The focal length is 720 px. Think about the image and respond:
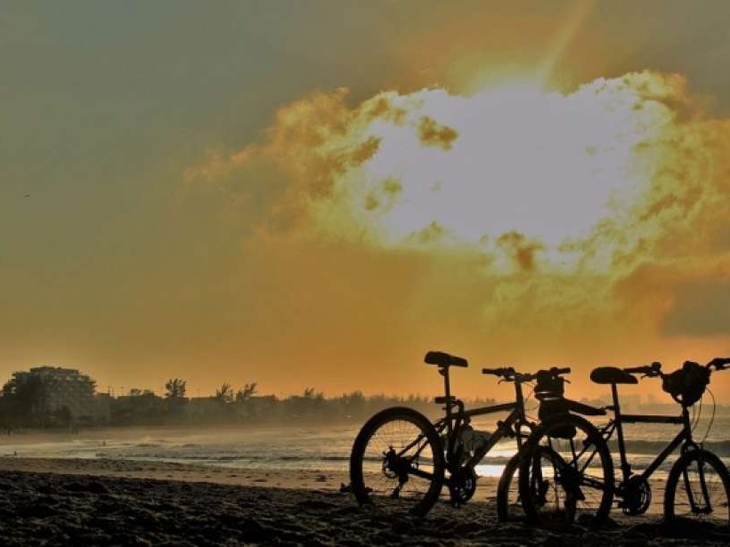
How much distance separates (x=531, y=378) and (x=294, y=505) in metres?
3.14

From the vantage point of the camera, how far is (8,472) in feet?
47.5

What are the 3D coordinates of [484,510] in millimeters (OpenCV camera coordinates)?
(1453, 2887, 8698)

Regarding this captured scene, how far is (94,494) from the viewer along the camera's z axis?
863 cm

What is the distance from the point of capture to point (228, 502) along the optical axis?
8.97 m

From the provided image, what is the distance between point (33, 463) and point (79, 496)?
25987 millimetres

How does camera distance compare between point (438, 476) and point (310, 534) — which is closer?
point (310, 534)

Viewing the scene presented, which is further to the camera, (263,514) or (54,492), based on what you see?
(54,492)

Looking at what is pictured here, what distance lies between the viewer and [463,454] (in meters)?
7.74

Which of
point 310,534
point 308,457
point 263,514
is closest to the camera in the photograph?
point 310,534

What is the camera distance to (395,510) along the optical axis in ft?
24.6

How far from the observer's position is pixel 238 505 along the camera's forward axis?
8.38 metres

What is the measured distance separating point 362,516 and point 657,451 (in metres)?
44.3

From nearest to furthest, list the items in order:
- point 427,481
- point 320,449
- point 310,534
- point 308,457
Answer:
1. point 310,534
2. point 427,481
3. point 308,457
4. point 320,449

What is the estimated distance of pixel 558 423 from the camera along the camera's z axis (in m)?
7.45

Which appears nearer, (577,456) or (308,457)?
(577,456)

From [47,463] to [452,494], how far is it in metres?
28.5

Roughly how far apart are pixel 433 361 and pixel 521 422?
3.76 feet

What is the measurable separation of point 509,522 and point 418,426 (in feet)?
4.36

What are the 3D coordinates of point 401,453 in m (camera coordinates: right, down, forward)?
(0.40, 1.93, 7.68)

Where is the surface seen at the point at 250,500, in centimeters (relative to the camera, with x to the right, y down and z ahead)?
(-149, 296, 935)

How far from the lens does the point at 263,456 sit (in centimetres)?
4220

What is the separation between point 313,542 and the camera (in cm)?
558
